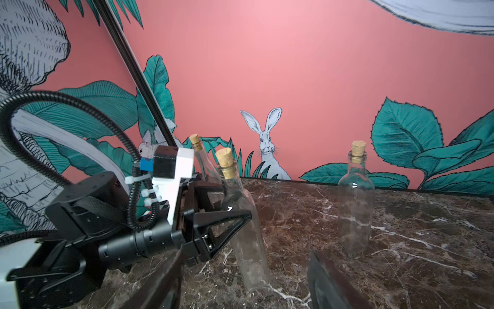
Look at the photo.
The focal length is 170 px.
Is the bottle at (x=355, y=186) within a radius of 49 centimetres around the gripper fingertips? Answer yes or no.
yes
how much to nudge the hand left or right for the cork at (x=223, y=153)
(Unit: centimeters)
left 2.9
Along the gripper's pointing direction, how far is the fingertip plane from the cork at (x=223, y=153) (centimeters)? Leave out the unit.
14.5
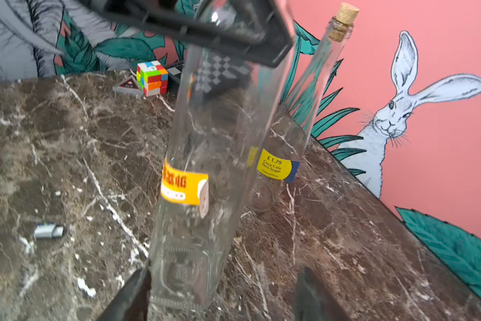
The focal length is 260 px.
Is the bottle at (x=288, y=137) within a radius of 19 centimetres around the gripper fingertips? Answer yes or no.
no
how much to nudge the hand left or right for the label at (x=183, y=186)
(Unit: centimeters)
left 2.2
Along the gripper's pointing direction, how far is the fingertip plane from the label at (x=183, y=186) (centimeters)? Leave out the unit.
5.9
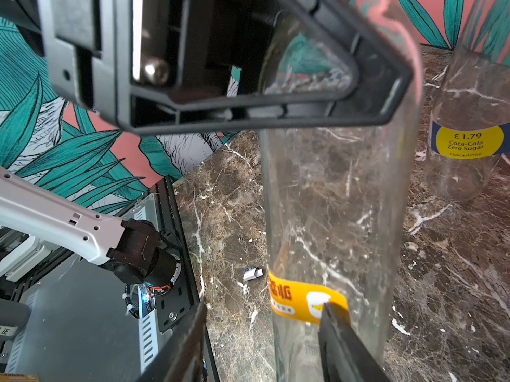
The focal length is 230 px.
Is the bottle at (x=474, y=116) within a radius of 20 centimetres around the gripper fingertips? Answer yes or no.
no
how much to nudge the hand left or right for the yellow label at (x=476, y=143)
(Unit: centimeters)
right 23.1
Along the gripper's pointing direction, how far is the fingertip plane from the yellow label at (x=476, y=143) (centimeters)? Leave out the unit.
17.8
